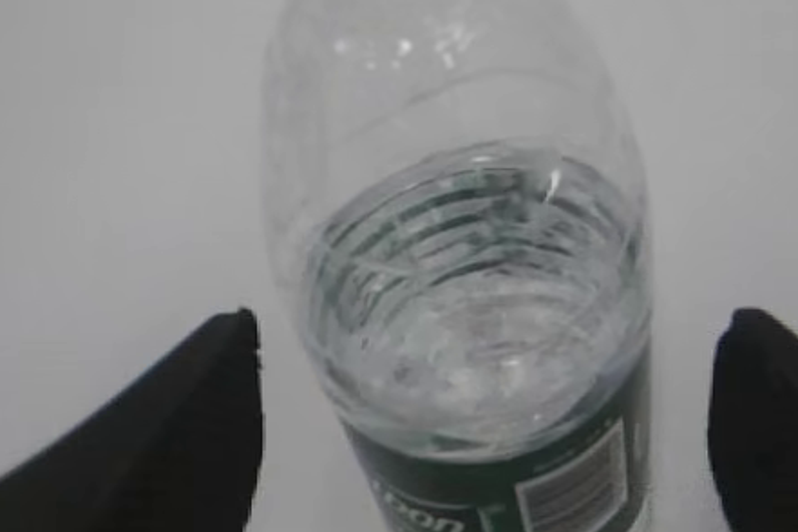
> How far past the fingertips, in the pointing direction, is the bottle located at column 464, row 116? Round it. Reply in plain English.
The approach depth from the fingertips to the bottle located at column 464, row 116 is about 8 inches.
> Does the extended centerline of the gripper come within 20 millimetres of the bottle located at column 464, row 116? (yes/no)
No.
